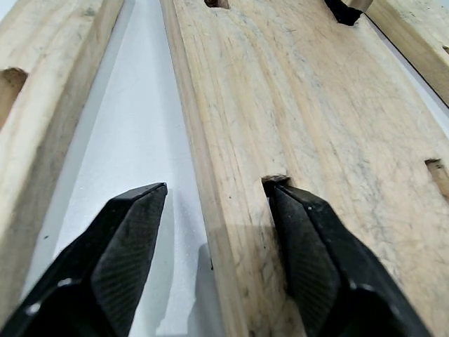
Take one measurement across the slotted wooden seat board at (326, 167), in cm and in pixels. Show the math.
Physical size ≈ 12.1 cm
Opposite edges: (196, 168), (426, 167)
Size in the image = √((426 − 196)² + (168 − 167)²) = 230 px
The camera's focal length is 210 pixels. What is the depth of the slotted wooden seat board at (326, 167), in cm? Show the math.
Depth = focal length × physical size ÷ size in the image = 210 × 12.1 ÷ 230 = 11.0 cm
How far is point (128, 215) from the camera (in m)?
0.07
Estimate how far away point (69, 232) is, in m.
0.09
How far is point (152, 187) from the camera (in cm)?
9.1
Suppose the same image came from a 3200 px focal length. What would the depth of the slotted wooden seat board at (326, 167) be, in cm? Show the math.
Depth = focal length × physical size ÷ size in the image = 3200 × 12.1 ÷ 230 = 168.3 cm
